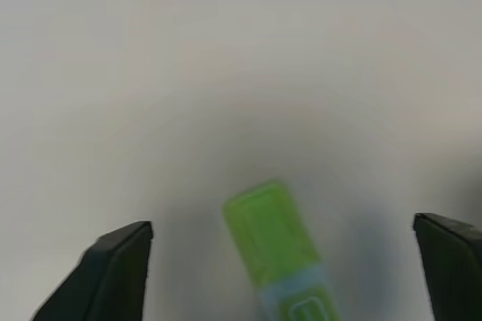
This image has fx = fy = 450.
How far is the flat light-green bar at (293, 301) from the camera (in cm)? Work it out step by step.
Real size ≈ 2.3 cm
Edges: (266, 313), (328, 286)
Size in the image = √((328 - 266)² + (313 - 286)²) = 68 px
Distance from the camera = focal length · real size / size in the image = 450 · 2.3 / 68 = 15.2 cm
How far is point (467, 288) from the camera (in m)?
0.094
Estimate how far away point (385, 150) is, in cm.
17.4
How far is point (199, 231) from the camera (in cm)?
16.9
